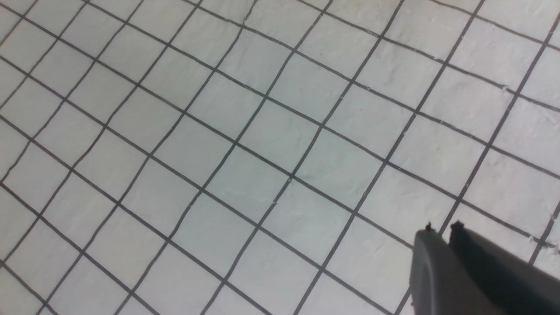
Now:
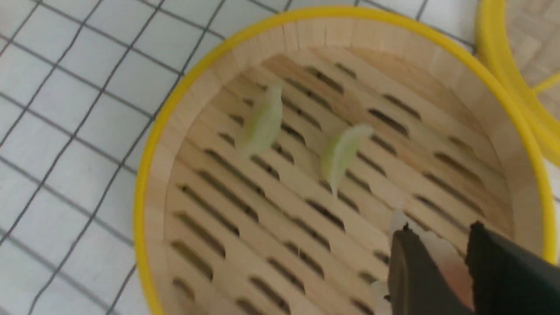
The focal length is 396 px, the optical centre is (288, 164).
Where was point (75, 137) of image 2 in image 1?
out of view
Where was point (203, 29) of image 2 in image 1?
out of view
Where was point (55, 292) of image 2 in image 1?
out of view
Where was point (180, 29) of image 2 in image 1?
out of view
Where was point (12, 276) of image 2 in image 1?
out of view
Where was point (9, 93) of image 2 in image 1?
out of view
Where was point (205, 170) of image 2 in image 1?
out of view
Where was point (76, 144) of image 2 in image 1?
out of view
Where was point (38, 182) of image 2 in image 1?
out of view
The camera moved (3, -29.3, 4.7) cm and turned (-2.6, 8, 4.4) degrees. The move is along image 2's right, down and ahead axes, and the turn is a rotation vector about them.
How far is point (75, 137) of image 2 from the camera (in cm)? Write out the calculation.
Same point in image 1: out of view, so can't triangulate
Depth by eye ≈ 29.9 cm
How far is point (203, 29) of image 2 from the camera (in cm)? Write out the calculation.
Same point in image 1: out of view, so can't triangulate
Depth by eye ≈ 30.4 cm
